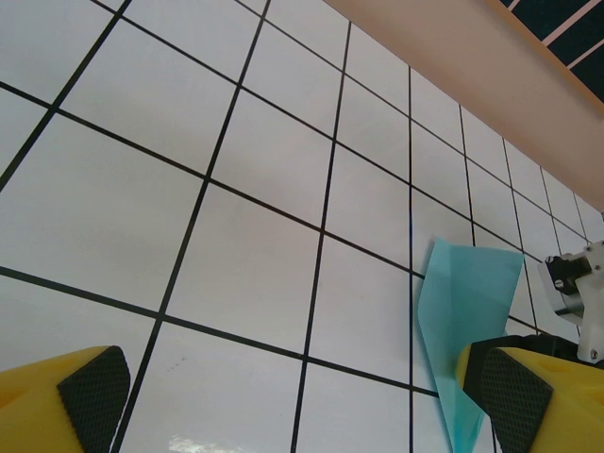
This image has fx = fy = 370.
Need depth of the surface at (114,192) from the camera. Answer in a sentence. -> The range from the camera to the surface at (114,192) is 22.5 cm.
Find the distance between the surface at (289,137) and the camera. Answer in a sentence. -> The scene depth at the surface at (289,137) is 32.1 cm.
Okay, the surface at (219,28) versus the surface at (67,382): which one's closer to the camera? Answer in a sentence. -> Weighing the surface at (219,28) against the surface at (67,382) for camera distance, the nearer is the surface at (67,382).
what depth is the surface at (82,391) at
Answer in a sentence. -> The range from the camera to the surface at (82,391) is 7.7 cm.
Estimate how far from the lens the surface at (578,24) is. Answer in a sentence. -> The surface at (578,24) sits 44.5 cm from the camera.
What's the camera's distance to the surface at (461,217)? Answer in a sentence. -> Along the camera's viewing axis, the surface at (461,217) is 42.3 cm out.
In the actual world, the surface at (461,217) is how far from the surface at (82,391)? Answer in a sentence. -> The Euclidean distance from the surface at (461,217) to the surface at (82,391) measures 41.7 cm.
